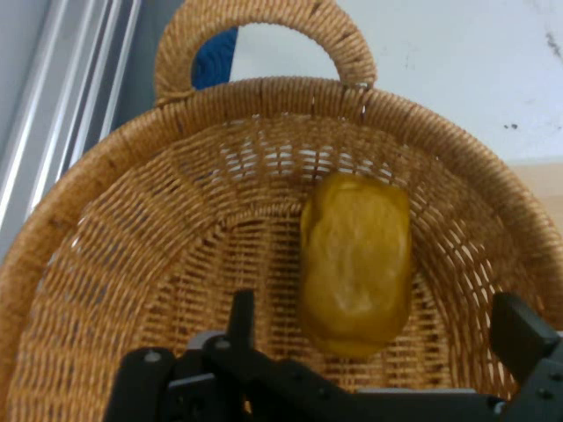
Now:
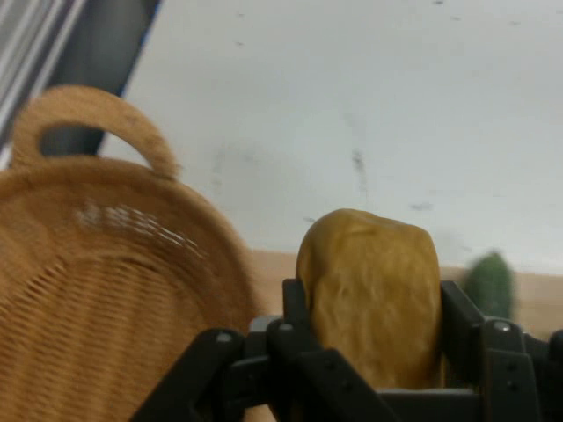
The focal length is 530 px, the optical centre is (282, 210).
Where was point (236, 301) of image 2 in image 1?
[469, 235]
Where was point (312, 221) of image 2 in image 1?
[517, 130]
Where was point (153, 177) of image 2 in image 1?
[339, 88]
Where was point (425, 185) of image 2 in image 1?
out of view
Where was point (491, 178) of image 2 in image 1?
out of view
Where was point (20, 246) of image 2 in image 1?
[169, 214]
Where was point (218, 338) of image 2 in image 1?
on the gripper
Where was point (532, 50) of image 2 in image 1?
out of view
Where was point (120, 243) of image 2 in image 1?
[285, 193]
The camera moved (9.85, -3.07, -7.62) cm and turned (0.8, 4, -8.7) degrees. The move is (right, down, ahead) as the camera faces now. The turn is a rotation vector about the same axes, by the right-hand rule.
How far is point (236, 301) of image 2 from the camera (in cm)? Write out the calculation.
In image 1: (469, 235)
Lens distortion: small
Without the rotation = (469, 235) rotated by (-0.8, -4, 8.7) degrees = (422, 266)
Disparity in x = 422 - 236 = 186 px
Pixels from centre = 422 - 282 = 140 px
Depth = (focal length * move right - pixels from centre * move ahead) / disparity = (530 * 9.85 - 140 * (-7.62)) / 186 = (5220.5 - (-1066.8)) / 186 = 6287.3 / 186 = 33.8 cm
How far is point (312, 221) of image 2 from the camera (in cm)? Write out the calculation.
In image 1: (517, 130)
Lens distortion: small
Without the rotation = (517, 130) rotated by (-0.8, -4, 8.7) degrees = (482, 172)
Disparity in x = 482 - 312 = 170 px
Pixels from centre = 482 - 282 = 200 px
Depth = (focal length * move right - pixels from centre * move ahead) / disparity = (530 * 9.85 - 200 * (-7.62)) / 170 = (5220.5 - (-1524)) / 170 = 6744.5 / 170 = 39.7 cm
